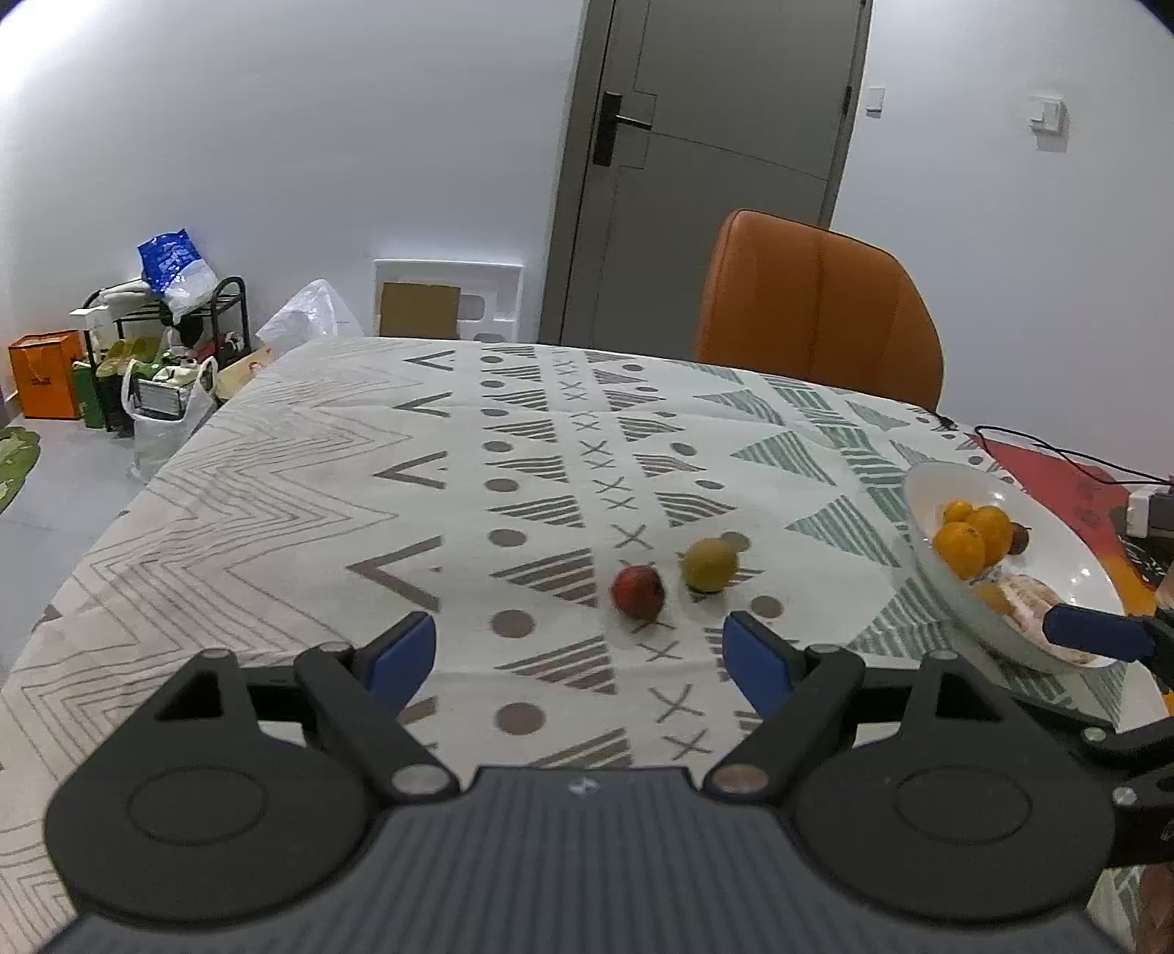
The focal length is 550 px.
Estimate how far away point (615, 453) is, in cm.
35.3
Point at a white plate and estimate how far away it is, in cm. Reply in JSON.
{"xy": [947, 481], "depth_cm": 34.4}
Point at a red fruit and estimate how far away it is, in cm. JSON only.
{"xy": [637, 591], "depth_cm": 23.3}
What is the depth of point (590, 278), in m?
1.605
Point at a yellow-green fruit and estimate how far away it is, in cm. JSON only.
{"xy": [711, 561], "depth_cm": 25.3}
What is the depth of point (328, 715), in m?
0.071
